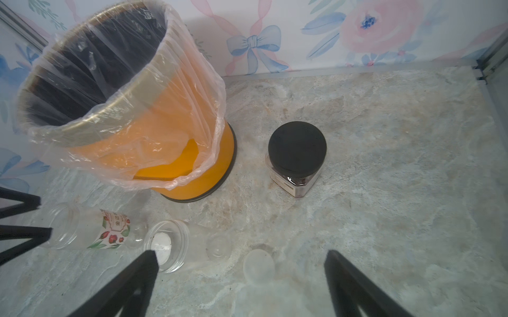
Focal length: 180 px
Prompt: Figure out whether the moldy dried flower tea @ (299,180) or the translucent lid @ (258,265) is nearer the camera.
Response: moldy dried flower tea

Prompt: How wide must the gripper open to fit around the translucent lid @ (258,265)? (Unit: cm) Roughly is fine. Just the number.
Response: 6

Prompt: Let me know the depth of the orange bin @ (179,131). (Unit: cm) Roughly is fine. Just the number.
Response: 24

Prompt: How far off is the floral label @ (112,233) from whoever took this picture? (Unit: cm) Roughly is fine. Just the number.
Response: 33

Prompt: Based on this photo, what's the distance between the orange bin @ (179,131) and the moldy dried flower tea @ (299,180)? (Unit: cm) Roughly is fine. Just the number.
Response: 19

